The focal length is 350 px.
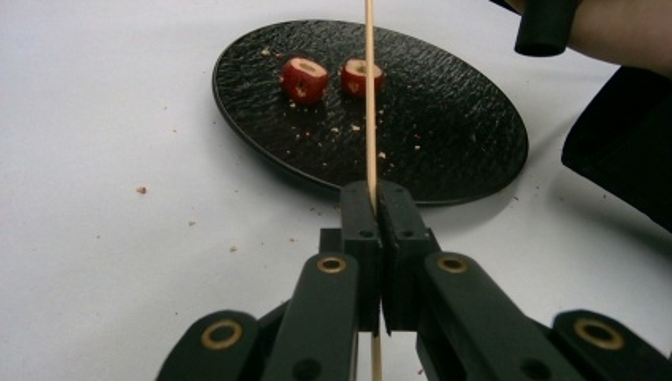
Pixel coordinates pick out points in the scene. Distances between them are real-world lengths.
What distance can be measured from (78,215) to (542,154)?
29.1cm

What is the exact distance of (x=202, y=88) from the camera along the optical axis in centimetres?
23.4

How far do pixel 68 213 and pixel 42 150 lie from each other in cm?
4.8

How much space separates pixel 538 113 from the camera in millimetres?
300

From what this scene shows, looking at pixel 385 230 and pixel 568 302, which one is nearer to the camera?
pixel 385 230

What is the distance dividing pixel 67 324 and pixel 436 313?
131 mm

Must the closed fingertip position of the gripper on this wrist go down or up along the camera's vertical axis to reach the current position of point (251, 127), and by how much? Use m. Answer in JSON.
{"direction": "up", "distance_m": 0.041}

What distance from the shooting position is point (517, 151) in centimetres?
21.2

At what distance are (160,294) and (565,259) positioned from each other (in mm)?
201

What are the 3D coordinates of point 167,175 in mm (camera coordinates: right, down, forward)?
(-87, -8, 176)

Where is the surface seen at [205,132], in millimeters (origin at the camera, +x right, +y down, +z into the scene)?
(-78, -35, 204)

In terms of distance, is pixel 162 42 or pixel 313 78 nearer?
pixel 313 78

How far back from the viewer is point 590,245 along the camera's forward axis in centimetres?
19.8

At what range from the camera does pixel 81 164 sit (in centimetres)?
17.2

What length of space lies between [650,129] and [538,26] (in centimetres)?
7.7

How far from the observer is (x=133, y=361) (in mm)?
118

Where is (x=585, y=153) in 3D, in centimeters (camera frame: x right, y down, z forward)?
(15.3, -2.3, 21.0)

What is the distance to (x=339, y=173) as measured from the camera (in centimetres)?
17.5

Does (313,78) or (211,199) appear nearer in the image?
(211,199)

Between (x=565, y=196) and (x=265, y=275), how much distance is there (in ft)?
0.654

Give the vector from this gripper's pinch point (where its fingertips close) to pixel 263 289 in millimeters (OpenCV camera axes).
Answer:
(-40, 34, 30)

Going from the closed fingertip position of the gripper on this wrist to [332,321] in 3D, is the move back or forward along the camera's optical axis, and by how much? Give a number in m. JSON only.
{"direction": "back", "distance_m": 0.058}

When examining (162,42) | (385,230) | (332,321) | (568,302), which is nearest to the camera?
(332,321)

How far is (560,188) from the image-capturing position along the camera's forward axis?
23.1cm

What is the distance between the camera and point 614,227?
0.696 ft

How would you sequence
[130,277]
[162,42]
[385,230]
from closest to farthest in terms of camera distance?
[385,230], [130,277], [162,42]

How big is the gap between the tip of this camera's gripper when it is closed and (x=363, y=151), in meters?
0.094
